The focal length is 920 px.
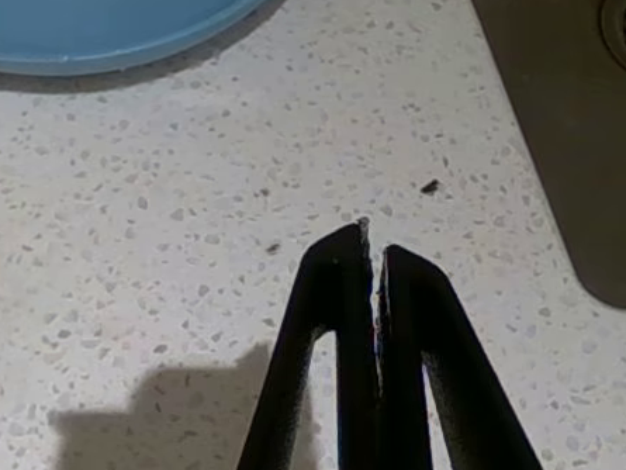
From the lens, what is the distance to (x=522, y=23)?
2.138ft

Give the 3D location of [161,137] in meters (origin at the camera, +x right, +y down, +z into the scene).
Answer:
(-0.053, -0.033, 0.319)

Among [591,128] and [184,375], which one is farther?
[591,128]

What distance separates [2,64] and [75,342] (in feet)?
0.316

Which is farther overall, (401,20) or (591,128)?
(591,128)

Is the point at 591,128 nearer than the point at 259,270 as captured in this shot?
No

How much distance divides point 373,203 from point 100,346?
10.3 cm

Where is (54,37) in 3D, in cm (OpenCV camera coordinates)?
(-9.3, -7.1, 33.1)

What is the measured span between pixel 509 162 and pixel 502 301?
0.056 metres

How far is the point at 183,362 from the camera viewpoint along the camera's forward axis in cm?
27.8

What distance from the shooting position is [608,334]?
29.5 centimetres

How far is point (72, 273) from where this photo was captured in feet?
0.951

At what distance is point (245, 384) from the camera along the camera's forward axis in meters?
0.276

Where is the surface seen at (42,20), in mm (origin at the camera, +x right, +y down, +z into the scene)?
(-98, -77, 334)

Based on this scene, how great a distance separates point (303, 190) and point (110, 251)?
0.223 ft

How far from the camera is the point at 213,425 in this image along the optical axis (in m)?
0.269

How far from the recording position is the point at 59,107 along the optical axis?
321 millimetres

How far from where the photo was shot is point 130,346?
0.917ft

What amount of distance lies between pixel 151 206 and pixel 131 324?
43mm

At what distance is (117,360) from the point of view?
277 mm
